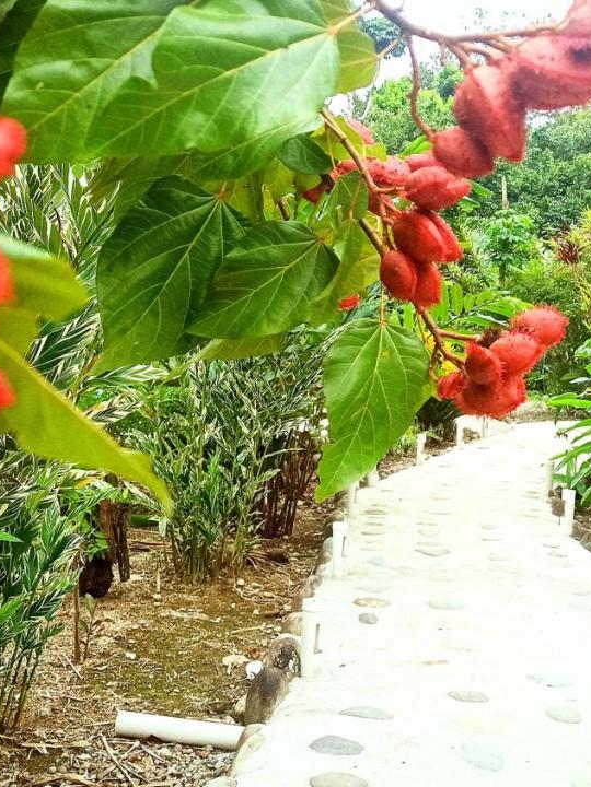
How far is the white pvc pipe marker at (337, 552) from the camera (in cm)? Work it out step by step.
Edges: (340, 521), (334, 576)
Physical span across the line of sight ≈ 25.1 cm
Span in pixels = √((340 − 334)² + (576 − 521)²) = 55 px
Focal length ≈ 900 px
Depth = focal length × physical span ÷ span in pixels = 900 × 25.1 ÷ 55 = 410.7 cm
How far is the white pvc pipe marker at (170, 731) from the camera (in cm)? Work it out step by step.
Edges: (114, 722), (239, 738)
Physical span across the line of sight ≈ 36.9 cm
Span in pixels = √((239 − 114)² + (738 − 722)²) = 126 px
Depth = focal length × physical span ÷ span in pixels = 900 × 36.9 ÷ 126 = 263.6 cm
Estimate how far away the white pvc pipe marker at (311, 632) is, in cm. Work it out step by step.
Edges: (311, 597), (307, 676)
Physical span across the line of sight ≈ 26.1 cm
Span in pixels = √((311 − 307)² + (676 − 597)²) = 79 px
Depth = focal length × physical span ÷ span in pixels = 900 × 26.1 ÷ 79 = 297.3 cm
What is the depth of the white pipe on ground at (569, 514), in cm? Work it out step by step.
Edges: (569, 488), (567, 534)
Physical span across the line of sight ≈ 25.6 cm
Span in pixels = √((569 − 567)² + (534 − 488)²) = 46 px
Depth = focal length × physical span ÷ span in pixels = 900 × 25.6 ÷ 46 = 500.9 cm
